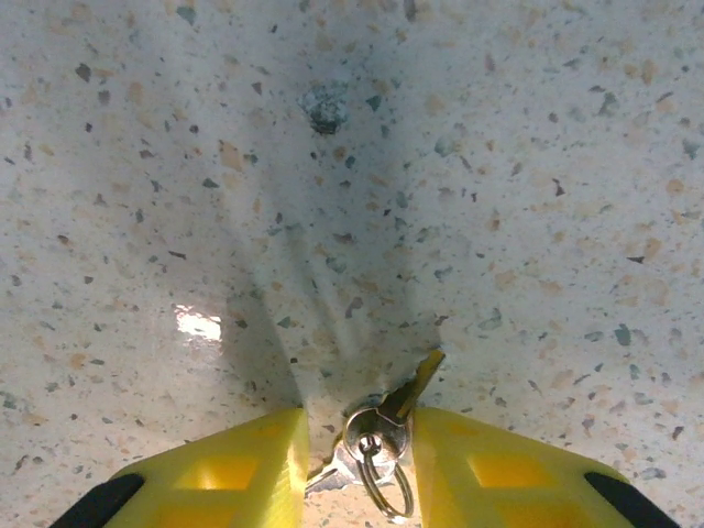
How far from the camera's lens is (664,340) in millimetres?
87

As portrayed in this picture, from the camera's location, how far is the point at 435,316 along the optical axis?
0.085 metres

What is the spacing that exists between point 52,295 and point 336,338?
5.6cm

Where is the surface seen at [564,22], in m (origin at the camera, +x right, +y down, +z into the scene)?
(0.033, -0.039, 0.068)

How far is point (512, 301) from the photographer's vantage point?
8.4 centimetres

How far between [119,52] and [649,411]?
124 mm

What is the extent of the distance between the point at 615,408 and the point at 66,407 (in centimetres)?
11.9

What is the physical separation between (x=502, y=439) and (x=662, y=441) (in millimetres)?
49

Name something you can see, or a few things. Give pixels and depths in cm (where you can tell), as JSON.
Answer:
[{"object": "thin wire ring", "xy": [385, 490]}, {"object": "key", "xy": [419, 380], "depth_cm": 9.0}]

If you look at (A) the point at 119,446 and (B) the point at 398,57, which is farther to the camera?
(A) the point at 119,446

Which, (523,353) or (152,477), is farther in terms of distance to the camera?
(523,353)

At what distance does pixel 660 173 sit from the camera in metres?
0.075

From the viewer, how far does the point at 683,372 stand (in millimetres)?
89

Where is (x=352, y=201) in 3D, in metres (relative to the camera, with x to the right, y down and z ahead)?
(0.000, -0.012, 0.077)

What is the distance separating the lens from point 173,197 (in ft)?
0.253

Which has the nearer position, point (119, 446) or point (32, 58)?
point (32, 58)

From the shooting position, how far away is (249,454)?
71 mm

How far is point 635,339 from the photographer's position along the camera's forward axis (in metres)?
0.086
